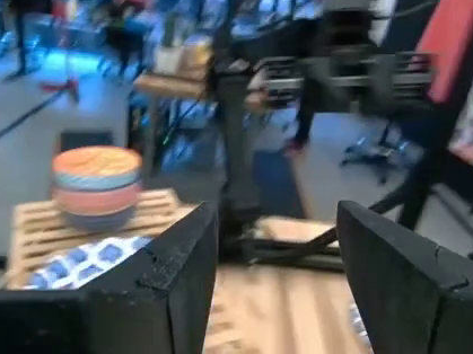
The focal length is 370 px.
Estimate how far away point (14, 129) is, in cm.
341.7
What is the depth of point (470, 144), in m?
3.246
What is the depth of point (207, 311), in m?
0.089
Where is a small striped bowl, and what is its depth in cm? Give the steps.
Location: (89, 203)
Edge pixels: (57, 202), (138, 197)
Span in the image = √((138 - 57)² + (202 - 197)²) = 81 px
Actual span ≈ 11.2 cm
Depth = focal length × actual span / span in the image = 370 × 11.2 / 81 = 51.2 cm
